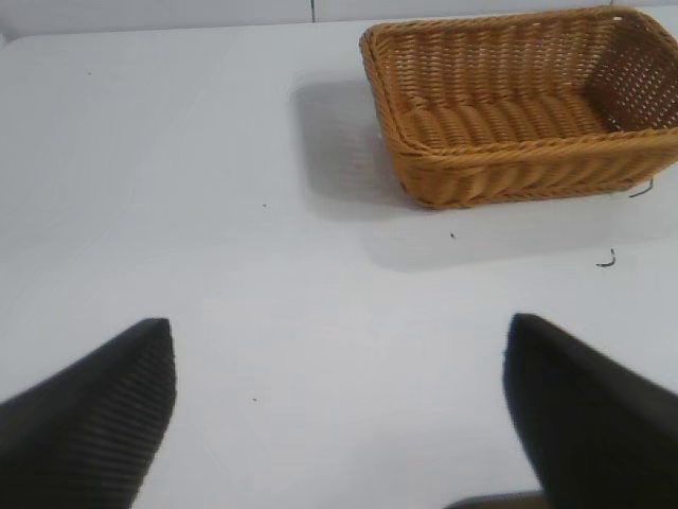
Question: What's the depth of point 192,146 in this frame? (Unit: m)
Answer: 0.479

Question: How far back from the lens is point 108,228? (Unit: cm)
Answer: 41.8

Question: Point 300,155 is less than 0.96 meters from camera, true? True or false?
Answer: true

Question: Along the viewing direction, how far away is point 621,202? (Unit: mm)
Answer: 454

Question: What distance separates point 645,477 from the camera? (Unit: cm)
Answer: 7.3

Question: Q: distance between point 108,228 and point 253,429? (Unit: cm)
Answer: 19.6

